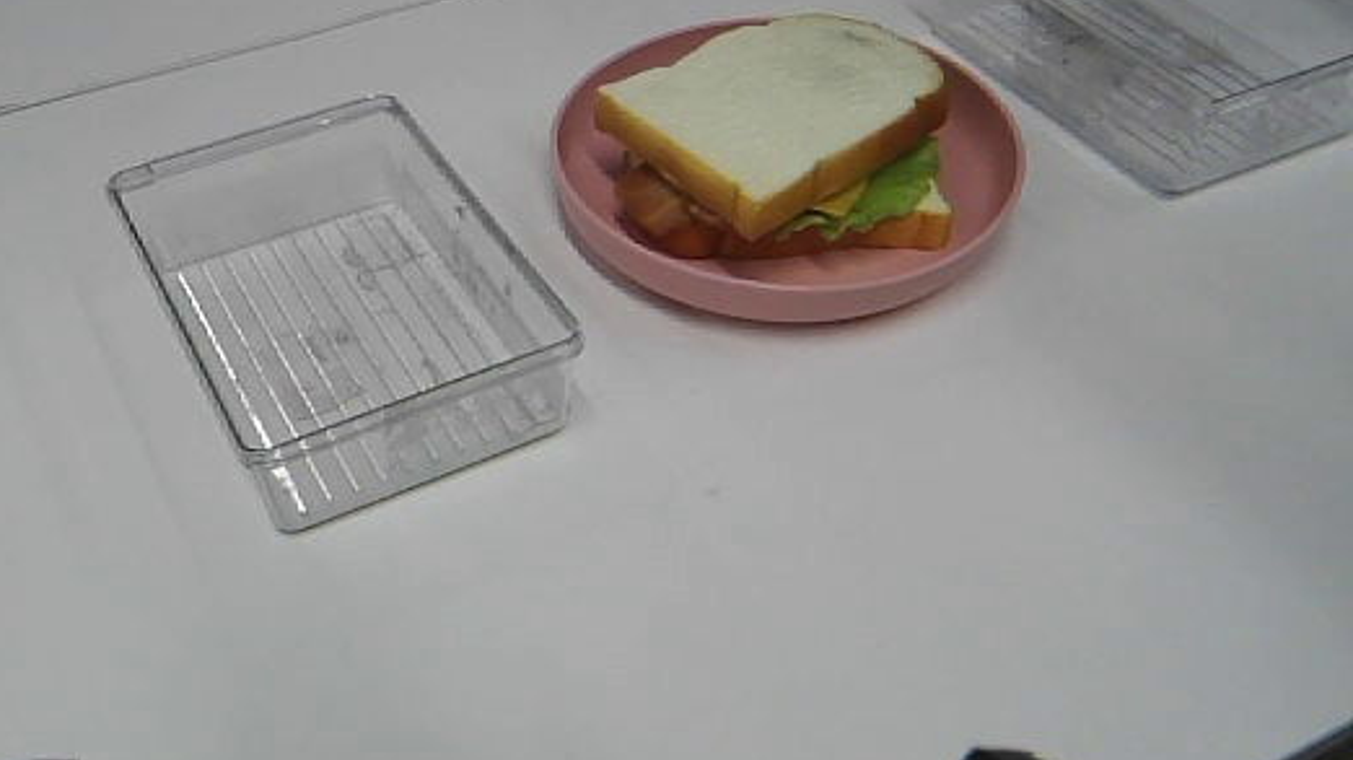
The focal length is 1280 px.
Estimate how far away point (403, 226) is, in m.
0.592
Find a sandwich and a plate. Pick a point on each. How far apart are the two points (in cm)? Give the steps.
Sandwich: at (786, 138), depth ≈ 52.4 cm
Plate: at (843, 281), depth ≈ 54.3 cm
Difference in the image plane ≈ 6.1 cm
Depth difference = 54.3 - 52.4 = 1.9 cm
Distance = √(difference in the image plane² + depth difference²) = √(6.1² + 1.9²) = 6.4 cm
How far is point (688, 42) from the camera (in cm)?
63.3
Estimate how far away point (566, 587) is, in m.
0.451
